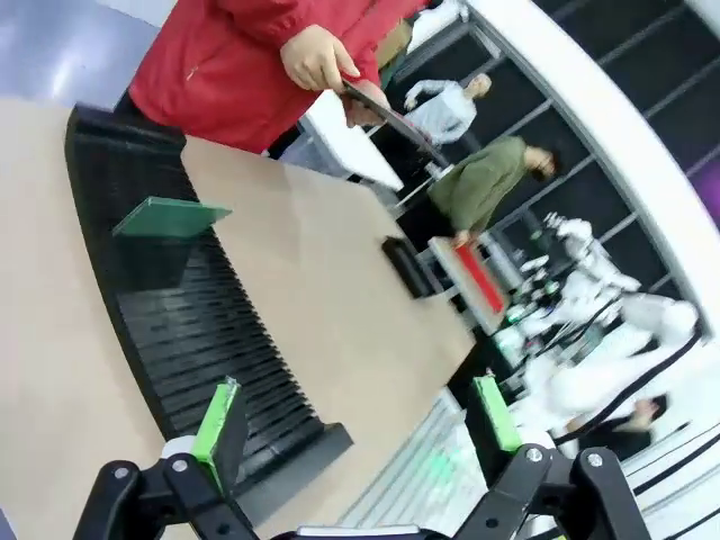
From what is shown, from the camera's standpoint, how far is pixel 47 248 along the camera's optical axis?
29.5cm

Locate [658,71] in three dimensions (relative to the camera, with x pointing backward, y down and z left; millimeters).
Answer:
(-3557, -2509, -3665)

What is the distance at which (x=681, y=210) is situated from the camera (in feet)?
11.751

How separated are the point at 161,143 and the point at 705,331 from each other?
5400 millimetres

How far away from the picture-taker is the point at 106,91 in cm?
189.7

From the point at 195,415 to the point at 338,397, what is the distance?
0.799ft

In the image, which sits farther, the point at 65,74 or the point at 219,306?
the point at 65,74

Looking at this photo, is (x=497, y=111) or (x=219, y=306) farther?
(x=497, y=111)

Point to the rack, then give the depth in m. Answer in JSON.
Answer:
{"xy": [191, 326], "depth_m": 0.379}

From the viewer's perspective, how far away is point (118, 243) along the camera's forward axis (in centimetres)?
35.9

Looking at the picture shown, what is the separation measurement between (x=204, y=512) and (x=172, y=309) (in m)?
0.330

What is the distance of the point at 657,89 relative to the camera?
3.611 metres

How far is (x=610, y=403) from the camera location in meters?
0.785

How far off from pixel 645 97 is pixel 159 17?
5.291 m

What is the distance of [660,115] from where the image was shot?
11.972ft

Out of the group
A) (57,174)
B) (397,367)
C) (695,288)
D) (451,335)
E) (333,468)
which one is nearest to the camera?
(57,174)

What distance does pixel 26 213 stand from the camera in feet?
0.949

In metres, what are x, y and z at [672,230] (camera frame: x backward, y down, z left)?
(-3.650, -0.525, -3.554)
